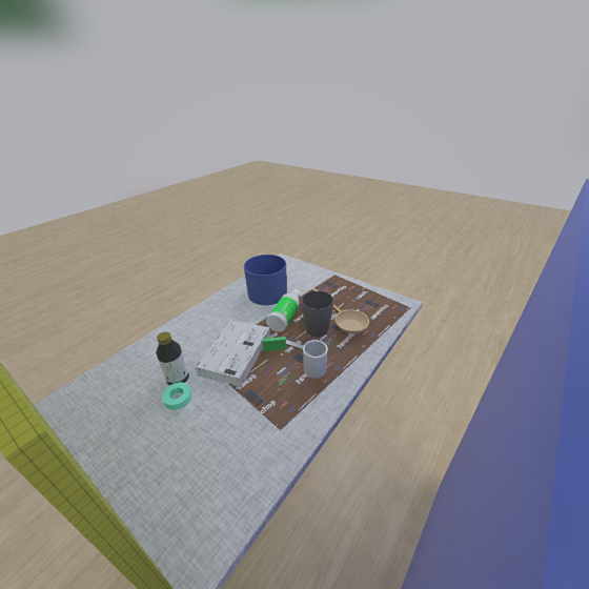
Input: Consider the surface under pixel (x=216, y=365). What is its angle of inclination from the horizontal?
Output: 1 degree.
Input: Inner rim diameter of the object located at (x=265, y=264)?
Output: 13.1 centimeters.
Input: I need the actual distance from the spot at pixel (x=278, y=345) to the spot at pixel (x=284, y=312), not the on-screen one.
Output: 10.2 centimeters.
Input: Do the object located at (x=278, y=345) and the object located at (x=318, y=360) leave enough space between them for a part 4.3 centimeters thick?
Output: Yes.
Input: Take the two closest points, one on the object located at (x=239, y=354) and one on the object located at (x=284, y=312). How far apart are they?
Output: 2.3 centimeters.
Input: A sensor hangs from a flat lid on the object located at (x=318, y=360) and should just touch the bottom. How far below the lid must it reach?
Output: 6.6 centimeters.
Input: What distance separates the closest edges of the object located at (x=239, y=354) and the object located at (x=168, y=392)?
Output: 4.0 centimeters.
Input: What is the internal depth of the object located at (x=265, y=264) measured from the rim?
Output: 11.0 centimeters.
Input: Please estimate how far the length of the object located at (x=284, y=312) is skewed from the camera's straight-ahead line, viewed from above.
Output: 23 degrees.
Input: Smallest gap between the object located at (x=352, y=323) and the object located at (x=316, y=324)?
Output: 1.5 centimeters.
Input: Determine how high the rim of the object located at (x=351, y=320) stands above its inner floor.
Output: 2.2 centimeters.
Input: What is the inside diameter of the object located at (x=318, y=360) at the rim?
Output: 5.2 centimeters.
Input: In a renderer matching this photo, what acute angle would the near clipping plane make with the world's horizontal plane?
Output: 55 degrees.
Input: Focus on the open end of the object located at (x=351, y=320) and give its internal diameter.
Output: 9.0 centimeters.
